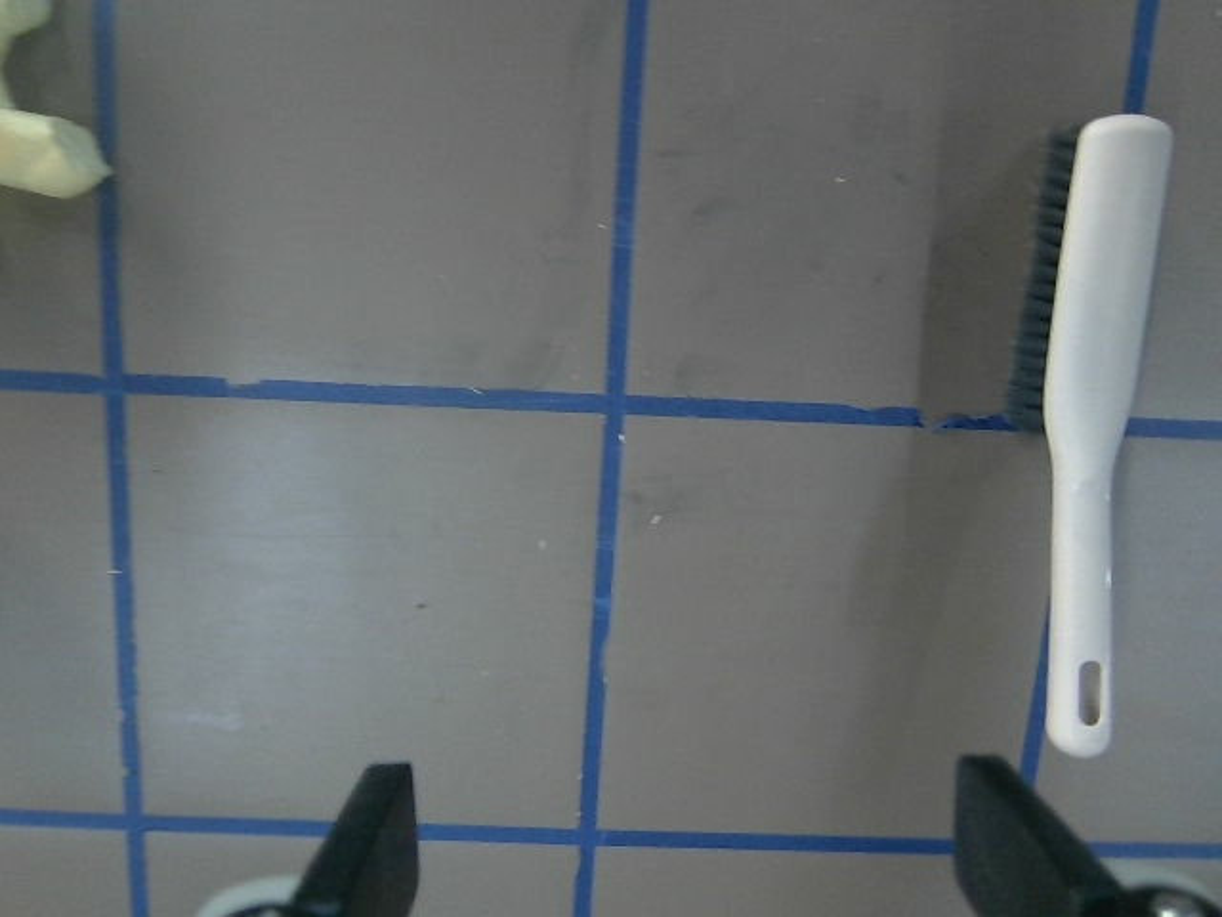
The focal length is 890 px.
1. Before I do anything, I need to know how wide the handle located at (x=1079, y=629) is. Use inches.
It's about 1.0 inches across.
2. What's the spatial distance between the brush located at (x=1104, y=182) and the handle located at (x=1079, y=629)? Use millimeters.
Straight line: 191 millimeters.
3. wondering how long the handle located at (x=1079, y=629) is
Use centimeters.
12.0 centimeters, roughly.
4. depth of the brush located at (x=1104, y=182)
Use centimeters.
37.3 centimeters, roughly.
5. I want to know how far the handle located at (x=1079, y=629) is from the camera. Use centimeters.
The depth is 38.5 centimeters.
